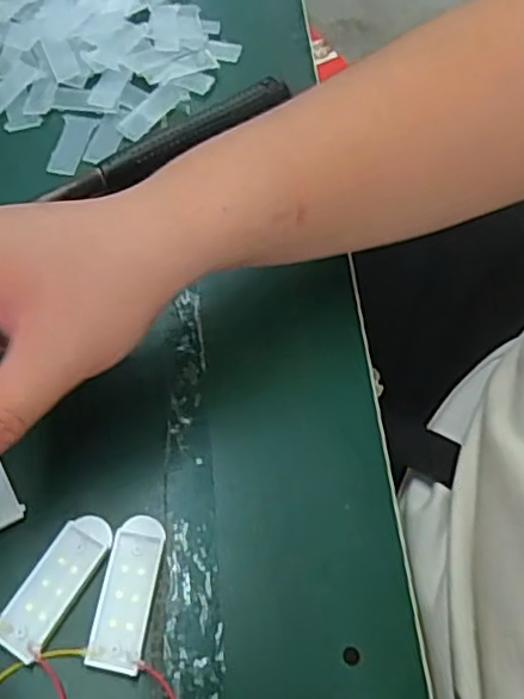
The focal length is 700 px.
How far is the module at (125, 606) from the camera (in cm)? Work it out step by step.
Endpoints: (148, 516), (109, 672)
Physical size ≈ 6.2 cm
Size in the image = √((148 − 109)² + (672 − 516)²) = 161 px
Distance = focal length × physical size ÷ size in the image = 700 × 6.2 ÷ 161 = 27.0 cm
